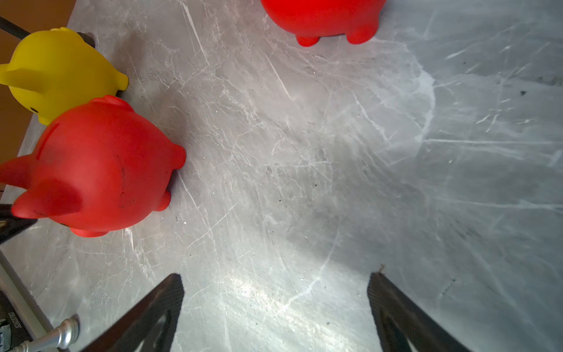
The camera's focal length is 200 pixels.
The left/right displacement of the yellow piggy bank at column 57, row 74 relative to the tool tip is 0.268 m left.
Aligning the fingers with the yellow piggy bank at column 57, row 74, as seen in the wrist camera, takes a vertical move of 0.080 m up.
Taken left-right from the claw, the red piggy bank at column 94, row 174 is located 0.144 m left.
For pointing at the red piggy bank at column 94, row 174, the required shift in the wrist image is up.
Along the tool axis, the red piggy bank at column 94, row 174 sits beyond the tool tip by 0.075 m.
